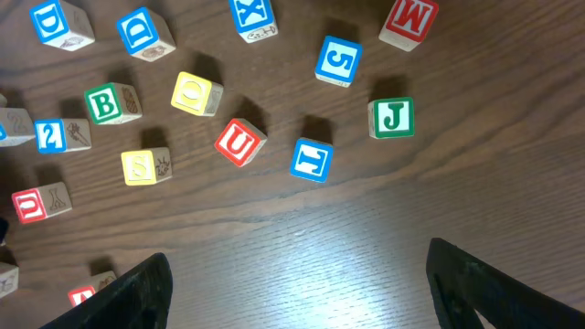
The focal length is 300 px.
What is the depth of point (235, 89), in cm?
27.2
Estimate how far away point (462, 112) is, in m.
0.25
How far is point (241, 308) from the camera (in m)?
0.30
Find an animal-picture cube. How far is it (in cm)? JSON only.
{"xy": [197, 92], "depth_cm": 24.5}
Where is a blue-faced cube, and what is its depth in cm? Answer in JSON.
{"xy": [59, 19], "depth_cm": 25.1}
